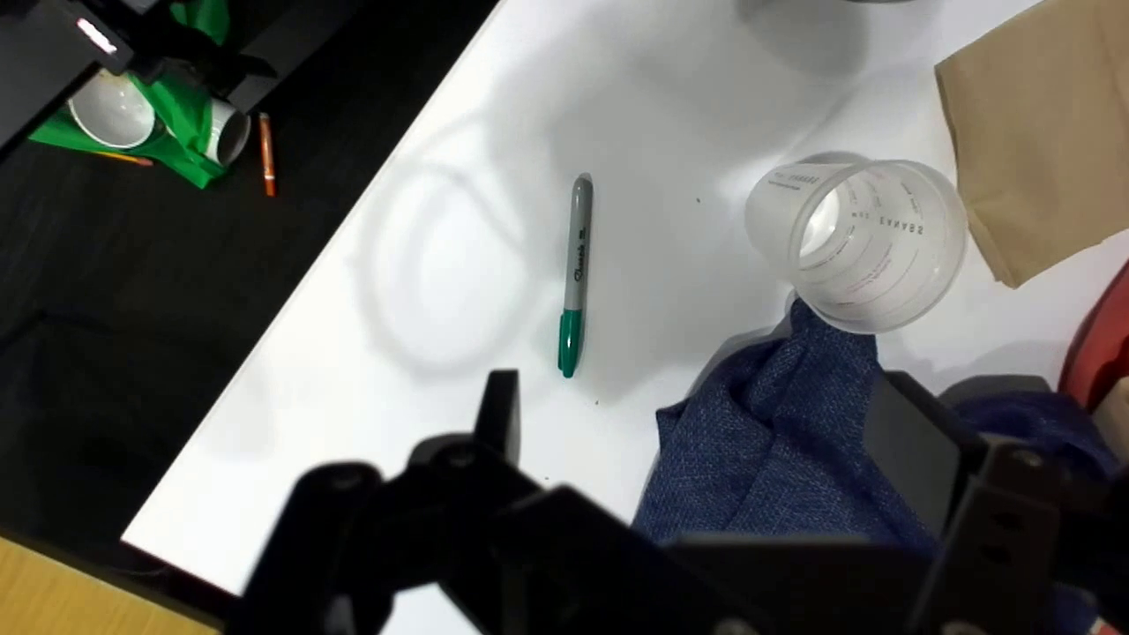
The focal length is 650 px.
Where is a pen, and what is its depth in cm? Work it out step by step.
Location: (570, 338)
Endpoints: (567, 377), (583, 174)
Size in pixels = √((583 - 567)² + (377 - 174)²) = 204 px
Actual size ≈ 13.7 cm
Distance from the camera = focal length · actual size / size in pixels = 650 · 13.7 / 204 = 43.7 cm
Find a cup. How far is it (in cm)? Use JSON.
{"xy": [856, 226], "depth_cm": 42.2}
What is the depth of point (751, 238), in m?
0.437
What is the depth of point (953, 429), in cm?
12.7
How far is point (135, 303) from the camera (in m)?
1.126
